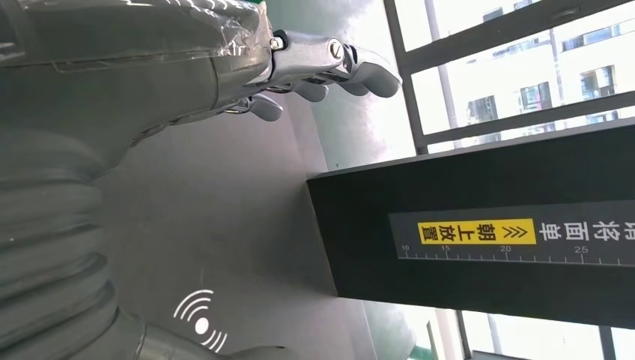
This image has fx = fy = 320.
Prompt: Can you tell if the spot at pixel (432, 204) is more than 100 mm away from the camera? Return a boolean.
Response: True

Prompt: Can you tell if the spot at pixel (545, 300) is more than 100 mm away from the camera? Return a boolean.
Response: True

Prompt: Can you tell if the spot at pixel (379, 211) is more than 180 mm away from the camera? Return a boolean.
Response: True

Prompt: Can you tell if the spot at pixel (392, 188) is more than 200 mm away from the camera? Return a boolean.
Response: True

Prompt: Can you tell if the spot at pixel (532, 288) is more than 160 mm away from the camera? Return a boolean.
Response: True

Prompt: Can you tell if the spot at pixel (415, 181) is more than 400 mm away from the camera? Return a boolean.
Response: False

